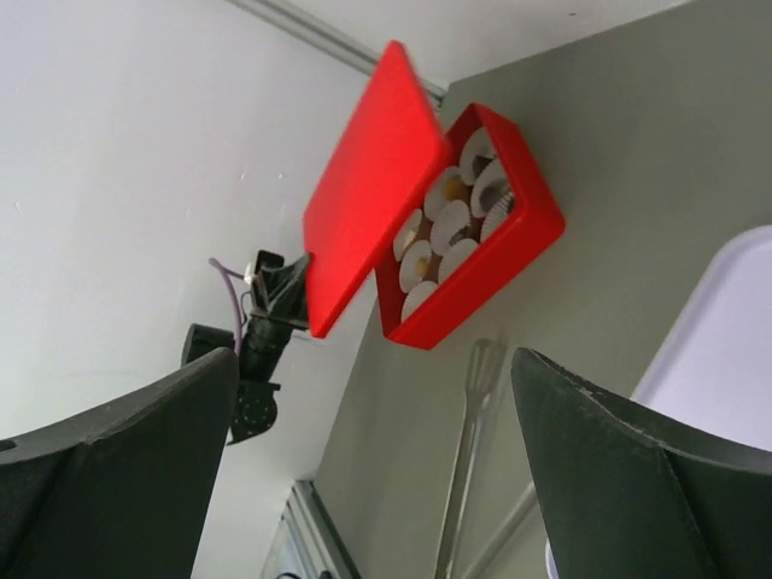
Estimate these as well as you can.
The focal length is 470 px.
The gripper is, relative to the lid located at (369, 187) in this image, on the right.
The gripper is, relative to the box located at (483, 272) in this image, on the left.
